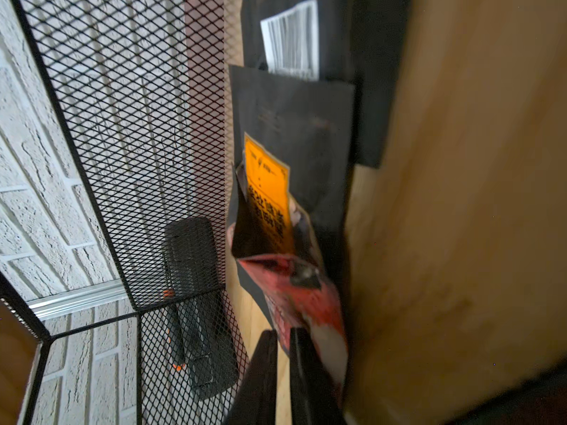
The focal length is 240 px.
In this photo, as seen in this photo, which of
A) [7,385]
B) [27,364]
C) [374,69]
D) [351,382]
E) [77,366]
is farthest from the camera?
[77,366]

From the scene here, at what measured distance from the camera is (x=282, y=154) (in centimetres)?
7.2

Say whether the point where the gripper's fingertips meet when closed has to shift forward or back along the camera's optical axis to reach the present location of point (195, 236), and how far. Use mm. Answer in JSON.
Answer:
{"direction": "forward", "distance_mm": 247}

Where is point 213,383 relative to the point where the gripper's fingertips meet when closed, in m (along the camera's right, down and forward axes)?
(-0.096, 0.163, 0.227)

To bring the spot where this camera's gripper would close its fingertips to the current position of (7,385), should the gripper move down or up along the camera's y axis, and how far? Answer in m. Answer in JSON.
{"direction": "down", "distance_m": 0.048}

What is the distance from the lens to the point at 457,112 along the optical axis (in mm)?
37

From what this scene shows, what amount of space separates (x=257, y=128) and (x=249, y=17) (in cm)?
3.5

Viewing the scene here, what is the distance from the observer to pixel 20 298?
0.161 m

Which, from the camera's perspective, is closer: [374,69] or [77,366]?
[374,69]

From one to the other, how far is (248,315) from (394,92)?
168mm

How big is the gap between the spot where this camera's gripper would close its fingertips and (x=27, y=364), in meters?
0.199

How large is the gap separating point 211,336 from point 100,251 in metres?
0.349

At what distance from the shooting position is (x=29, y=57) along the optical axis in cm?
30.1

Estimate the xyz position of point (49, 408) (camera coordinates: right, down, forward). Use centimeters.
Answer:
(-41.9, 32.9, 43.8)

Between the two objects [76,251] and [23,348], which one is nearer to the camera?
[23,348]

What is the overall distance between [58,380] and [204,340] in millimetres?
372

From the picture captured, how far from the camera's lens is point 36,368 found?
0.168 m

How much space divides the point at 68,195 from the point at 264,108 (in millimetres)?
498

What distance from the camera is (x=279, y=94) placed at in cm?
6.8

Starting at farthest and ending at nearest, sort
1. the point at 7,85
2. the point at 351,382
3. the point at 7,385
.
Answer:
the point at 7,85
the point at 7,385
the point at 351,382

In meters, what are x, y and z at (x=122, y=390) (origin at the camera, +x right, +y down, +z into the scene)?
(-0.311, 0.322, 0.470)

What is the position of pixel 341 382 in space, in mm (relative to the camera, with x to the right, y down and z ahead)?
(17, 46, 69)

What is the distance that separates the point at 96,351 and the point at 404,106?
68.0 centimetres

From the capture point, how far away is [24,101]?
12.72 inches

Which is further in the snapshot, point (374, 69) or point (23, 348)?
point (23, 348)

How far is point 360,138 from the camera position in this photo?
5.2 cm

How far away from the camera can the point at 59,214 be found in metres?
0.430
